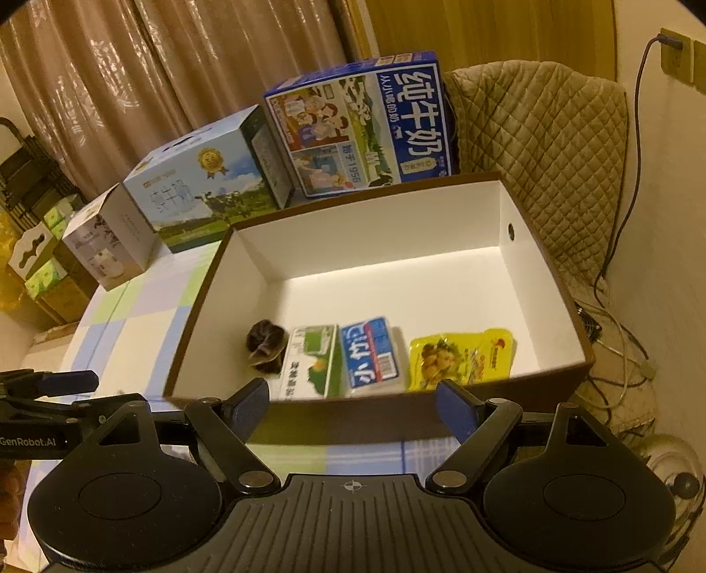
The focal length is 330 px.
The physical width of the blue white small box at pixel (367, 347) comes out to 5.0 cm.
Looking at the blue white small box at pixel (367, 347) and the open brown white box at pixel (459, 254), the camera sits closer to the blue white small box.
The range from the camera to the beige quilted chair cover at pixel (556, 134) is 47.6 cm.
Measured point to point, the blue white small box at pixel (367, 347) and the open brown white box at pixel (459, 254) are 19.0 cm apart.
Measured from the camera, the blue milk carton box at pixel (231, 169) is 48.6 cm away.
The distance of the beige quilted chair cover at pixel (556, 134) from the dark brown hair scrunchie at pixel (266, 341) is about 61.7 cm.
